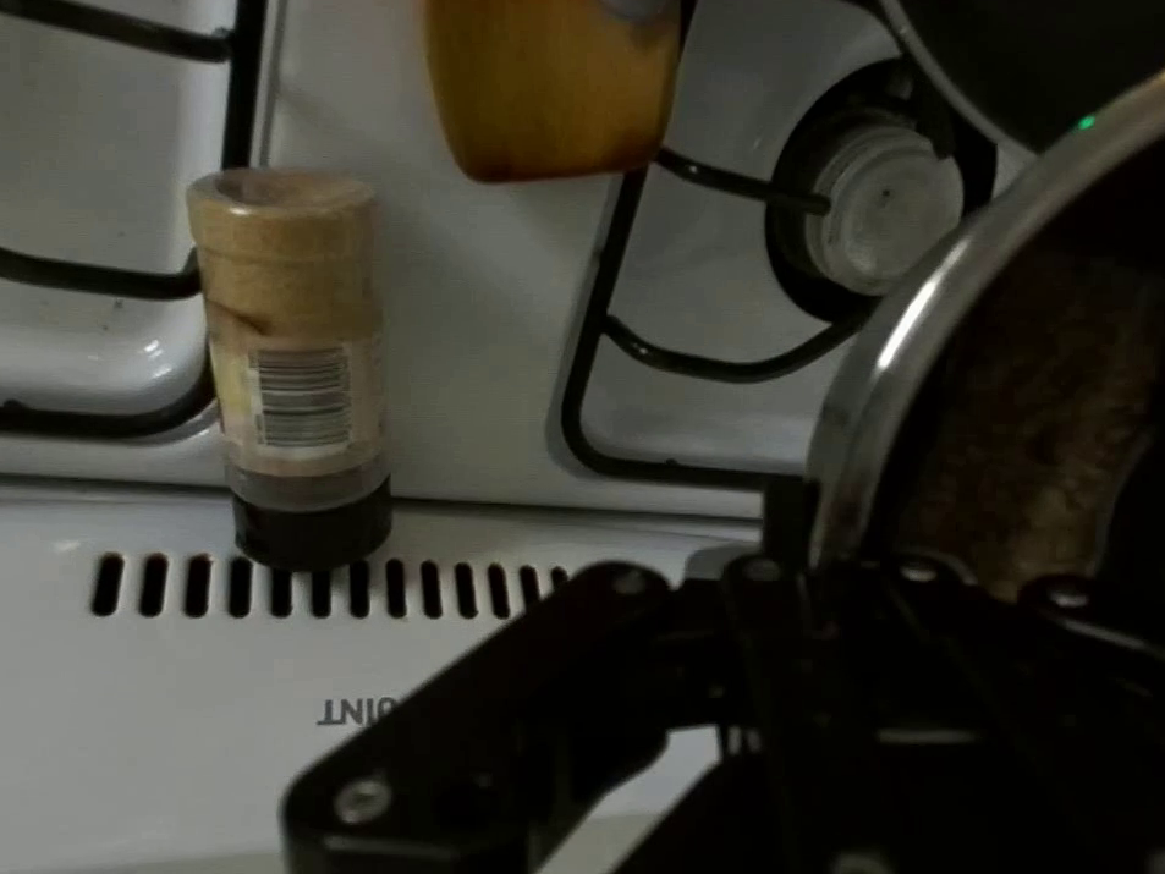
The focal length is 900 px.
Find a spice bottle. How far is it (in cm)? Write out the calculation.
Location: (297, 362)
Edges: (278, 169), (303, 568)
Size in the image = √((303 − 278)² + (568 − 169)²) = 400 px
Real size ≈ 10.6 cm
Depth = focal length × real size ÷ size in the image = 900 × 10.6 ÷ 400 = 23.9 cm
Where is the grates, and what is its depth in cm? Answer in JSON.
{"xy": [16, 419], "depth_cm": 24.8}
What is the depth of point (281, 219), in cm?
20.4
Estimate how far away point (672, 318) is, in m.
0.33
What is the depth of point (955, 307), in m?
0.13
